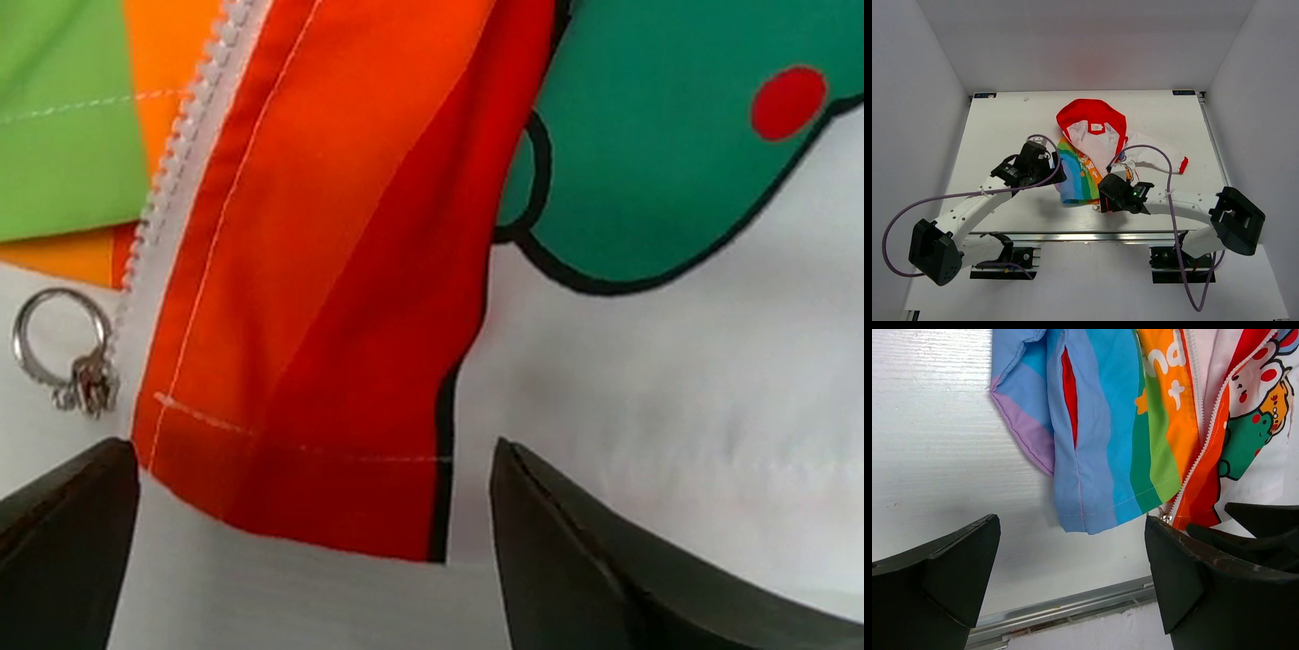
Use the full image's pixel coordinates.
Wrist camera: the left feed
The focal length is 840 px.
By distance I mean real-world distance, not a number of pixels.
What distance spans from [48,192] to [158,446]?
0.05 meters

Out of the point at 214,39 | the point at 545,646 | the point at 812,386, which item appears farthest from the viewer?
the point at 812,386

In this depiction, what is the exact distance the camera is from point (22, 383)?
0.555 ft

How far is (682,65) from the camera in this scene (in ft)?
0.48

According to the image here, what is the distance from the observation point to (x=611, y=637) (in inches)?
3.38

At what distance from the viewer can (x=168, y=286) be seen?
150mm

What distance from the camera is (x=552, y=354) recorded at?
0.538 feet

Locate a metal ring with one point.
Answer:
(64,350)

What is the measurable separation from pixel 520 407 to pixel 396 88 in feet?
0.21

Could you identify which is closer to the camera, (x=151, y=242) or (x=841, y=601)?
(x=151, y=242)

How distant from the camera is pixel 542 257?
15.8 centimetres

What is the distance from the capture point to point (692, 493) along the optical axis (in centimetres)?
17.2

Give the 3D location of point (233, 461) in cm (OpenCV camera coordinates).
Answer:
(-3.8, 2.6, 15.9)

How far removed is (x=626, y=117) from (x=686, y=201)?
0.02 m

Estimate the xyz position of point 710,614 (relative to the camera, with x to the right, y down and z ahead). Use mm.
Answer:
(26, 27, 79)

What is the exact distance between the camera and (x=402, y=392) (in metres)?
0.16

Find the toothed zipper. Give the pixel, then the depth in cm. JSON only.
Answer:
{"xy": [224, 35], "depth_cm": 13.8}

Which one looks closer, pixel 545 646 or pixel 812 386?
pixel 545 646

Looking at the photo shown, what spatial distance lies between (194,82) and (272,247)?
3.1 cm
